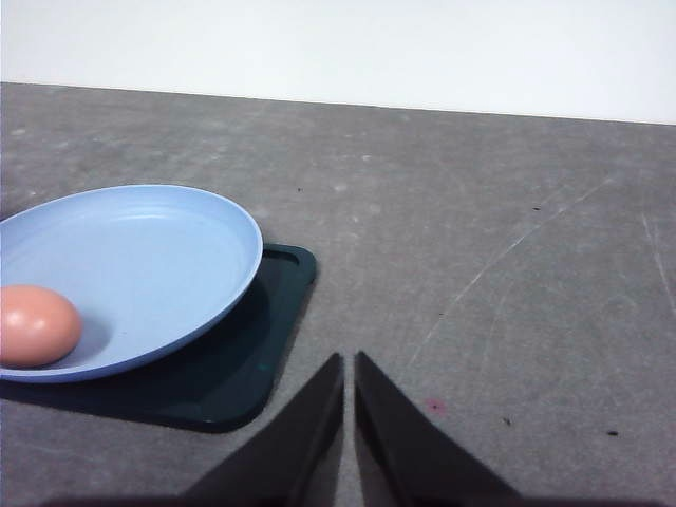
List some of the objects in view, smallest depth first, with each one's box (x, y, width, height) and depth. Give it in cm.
- black tray: [0, 244, 316, 189]; 26.4 cm
- light blue plate: [0, 185, 262, 197]; 33.9 cm

